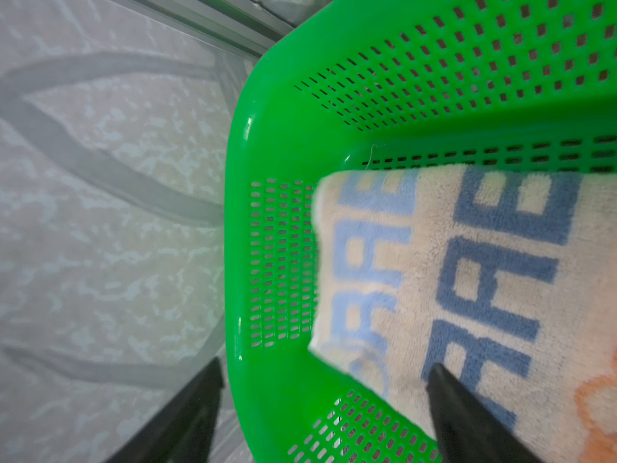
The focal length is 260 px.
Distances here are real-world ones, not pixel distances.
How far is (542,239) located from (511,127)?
0.08 metres

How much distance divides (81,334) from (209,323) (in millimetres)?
87

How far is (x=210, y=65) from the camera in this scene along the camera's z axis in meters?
0.24

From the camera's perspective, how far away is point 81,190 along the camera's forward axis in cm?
18.7

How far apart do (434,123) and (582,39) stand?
73 millimetres

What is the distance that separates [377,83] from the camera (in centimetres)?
14.5

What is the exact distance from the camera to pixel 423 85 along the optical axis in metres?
0.14

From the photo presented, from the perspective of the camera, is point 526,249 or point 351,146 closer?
point 526,249

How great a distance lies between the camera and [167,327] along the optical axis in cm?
22.3

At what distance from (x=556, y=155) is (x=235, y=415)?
0.32 meters

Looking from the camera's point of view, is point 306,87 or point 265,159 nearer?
point 306,87

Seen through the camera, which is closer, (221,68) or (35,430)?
(35,430)

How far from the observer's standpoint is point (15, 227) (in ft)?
0.55

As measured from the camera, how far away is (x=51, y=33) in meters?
0.17

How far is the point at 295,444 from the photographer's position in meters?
0.19

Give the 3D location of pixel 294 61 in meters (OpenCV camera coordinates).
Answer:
(-0.007, -0.087, 0.144)

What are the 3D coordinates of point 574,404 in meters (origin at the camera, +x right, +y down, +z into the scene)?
(0.104, 0.063, 0.096)

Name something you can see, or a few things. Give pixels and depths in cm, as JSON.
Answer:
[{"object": "green perforated plastic basket", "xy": [275, 120], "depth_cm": 18.4}]
